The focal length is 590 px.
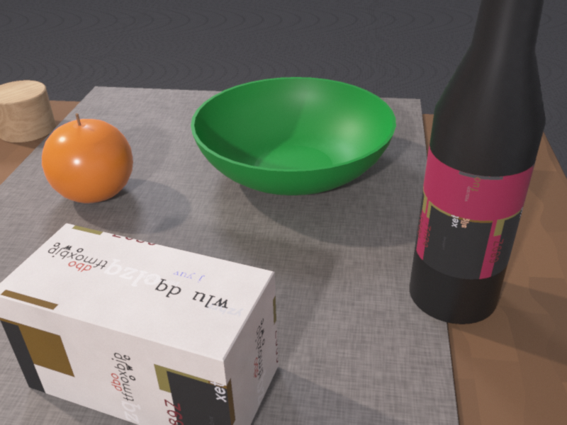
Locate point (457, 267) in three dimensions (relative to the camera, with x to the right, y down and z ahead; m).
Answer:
(0.107, 0.034, 0.360)

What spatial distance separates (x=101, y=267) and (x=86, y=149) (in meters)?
0.18

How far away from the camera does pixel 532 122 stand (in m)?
0.31

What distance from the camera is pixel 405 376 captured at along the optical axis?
1.161 feet

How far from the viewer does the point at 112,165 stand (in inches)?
18.83

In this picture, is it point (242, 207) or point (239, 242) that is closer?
point (239, 242)

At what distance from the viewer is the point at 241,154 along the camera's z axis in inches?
22.03

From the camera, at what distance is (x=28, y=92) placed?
0.60 metres

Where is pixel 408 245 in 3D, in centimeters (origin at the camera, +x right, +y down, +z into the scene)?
(9.7, 2.6, 45.5)

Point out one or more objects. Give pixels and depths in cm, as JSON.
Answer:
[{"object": "box", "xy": [142, 329], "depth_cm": 28.3}, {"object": "cylinder", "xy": [25, 112], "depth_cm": 59.1}, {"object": "bowl", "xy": [293, 134], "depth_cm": 58.9}]

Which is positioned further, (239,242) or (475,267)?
(239,242)

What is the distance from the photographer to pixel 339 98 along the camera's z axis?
58.2 centimetres

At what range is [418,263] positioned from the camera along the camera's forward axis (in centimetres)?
38.6

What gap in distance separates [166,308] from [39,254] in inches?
3.55

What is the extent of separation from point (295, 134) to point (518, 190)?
0.959 feet

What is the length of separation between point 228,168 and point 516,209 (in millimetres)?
223

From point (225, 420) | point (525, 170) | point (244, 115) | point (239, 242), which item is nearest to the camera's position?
point (225, 420)

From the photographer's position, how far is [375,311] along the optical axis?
0.40 m
